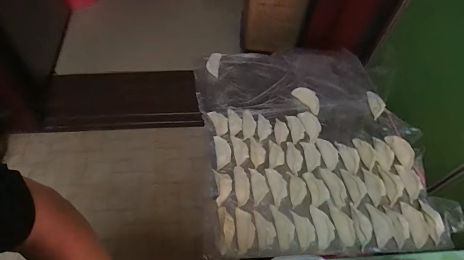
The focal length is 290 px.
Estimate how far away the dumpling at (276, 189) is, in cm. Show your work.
Edge pixels: (267, 168), (278, 206)
Real size ≈ 7.2 cm
Size in the image = √((278 - 267)² + (206 - 168)²) = 40 px
Distance from the camera = focal length · real size / size in the image = 290 · 7.2 / 40 = 52.2 cm
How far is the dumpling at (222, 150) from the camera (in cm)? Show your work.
Edge pixels: (216, 136), (219, 169)
Real size ≈ 6.6 cm
Size in the image = √((219 - 216)² + (169 - 136)²) = 33 px
Distance from the camera = focal length · real size / size in the image = 290 · 6.6 / 33 = 58.0 cm
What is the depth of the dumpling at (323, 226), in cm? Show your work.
Edge pixels: (312, 205), (323, 251)
Real size ≈ 8.0 cm
Size in the image = √((323 - 312)² + (251 - 205)²) = 47 px
Distance from the camera = focal length · real size / size in the image = 290 · 8.0 / 47 = 49.4 cm
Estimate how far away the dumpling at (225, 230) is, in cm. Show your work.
Edge pixels: (222, 206), (225, 254)
Real size ≈ 8.0 cm
Size in the image = √((225 - 222)² + (254 - 206)²) = 48 px
Distance from the camera = focal length · real size / size in the image = 290 · 8.0 / 48 = 48.3 cm
